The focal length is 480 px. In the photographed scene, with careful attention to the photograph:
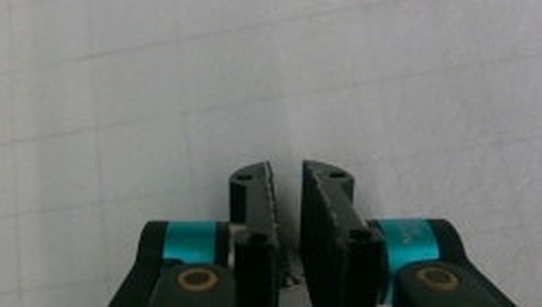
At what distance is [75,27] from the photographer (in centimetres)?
13.0

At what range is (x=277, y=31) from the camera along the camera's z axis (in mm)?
125

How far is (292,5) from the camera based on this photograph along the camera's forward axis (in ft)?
0.416

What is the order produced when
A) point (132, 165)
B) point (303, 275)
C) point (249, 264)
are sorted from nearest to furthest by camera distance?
point (249, 264) → point (303, 275) → point (132, 165)

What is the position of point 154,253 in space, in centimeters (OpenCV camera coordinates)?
(-1.9, 1.6, 7.6)

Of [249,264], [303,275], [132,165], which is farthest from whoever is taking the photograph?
[132,165]

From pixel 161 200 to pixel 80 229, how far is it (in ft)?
0.072

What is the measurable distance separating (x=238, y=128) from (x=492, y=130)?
0.060 m

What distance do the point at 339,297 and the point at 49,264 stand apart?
0.078m

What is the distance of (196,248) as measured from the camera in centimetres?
7.6

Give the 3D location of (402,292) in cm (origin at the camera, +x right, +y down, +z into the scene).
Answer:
(1.7, 1.8, 6.3)

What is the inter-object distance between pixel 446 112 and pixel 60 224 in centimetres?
9.8

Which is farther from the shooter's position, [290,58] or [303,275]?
[290,58]

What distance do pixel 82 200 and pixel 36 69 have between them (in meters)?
0.040

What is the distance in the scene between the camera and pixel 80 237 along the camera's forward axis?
11.5 cm

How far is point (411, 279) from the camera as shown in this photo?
6.3cm

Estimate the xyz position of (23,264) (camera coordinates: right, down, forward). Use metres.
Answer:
(-0.063, 0.028, 0.114)

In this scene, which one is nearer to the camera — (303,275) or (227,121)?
(303,275)

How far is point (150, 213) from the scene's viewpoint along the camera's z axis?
11.5 cm

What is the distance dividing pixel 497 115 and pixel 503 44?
0.058 feet

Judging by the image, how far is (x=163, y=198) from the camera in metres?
0.116

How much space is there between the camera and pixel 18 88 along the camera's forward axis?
0.416ft
